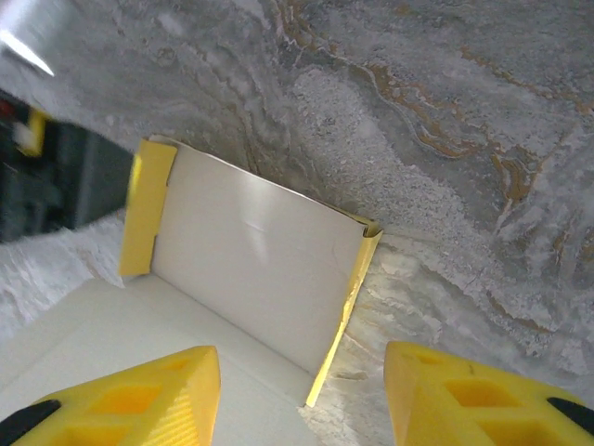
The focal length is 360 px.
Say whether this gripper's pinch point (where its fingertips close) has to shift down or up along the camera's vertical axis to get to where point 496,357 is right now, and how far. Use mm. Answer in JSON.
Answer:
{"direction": "down", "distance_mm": 47}

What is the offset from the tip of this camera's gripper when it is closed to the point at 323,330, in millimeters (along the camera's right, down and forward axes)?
(18, 45, 181)

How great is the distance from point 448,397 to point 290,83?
24.2cm

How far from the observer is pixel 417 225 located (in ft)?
0.77

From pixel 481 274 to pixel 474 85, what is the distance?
0.369 feet

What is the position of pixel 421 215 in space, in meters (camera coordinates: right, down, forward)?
(0.079, -0.005, 0.232)

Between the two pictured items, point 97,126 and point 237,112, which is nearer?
point 237,112

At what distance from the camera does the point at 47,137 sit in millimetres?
191

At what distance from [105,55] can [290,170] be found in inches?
9.29

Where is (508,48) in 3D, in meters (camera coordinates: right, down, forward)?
(0.117, -0.097, 0.200)

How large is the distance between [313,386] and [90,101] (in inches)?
13.74

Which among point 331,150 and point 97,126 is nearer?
point 331,150

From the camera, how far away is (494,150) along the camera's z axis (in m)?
0.21

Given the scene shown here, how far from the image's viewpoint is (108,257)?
1.256 ft

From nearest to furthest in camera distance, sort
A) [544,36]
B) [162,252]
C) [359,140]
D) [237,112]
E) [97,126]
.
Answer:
[544,36], [359,140], [237,112], [162,252], [97,126]

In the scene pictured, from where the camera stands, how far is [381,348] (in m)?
0.25

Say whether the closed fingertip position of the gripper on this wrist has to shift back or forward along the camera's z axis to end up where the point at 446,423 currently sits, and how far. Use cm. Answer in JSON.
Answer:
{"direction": "back", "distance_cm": 3.6}

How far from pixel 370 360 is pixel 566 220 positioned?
15.1cm

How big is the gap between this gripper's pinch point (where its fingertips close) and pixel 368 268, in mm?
166

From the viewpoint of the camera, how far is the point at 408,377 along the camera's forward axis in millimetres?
75

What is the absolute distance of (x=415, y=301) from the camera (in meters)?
0.24

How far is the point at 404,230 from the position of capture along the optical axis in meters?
0.24

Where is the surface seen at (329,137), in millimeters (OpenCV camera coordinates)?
(22, -61, 255)

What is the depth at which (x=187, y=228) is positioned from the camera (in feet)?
1.07

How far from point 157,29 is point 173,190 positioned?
0.14 m

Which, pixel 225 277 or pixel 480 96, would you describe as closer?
pixel 480 96

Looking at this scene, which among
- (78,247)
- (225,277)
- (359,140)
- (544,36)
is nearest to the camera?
(544,36)
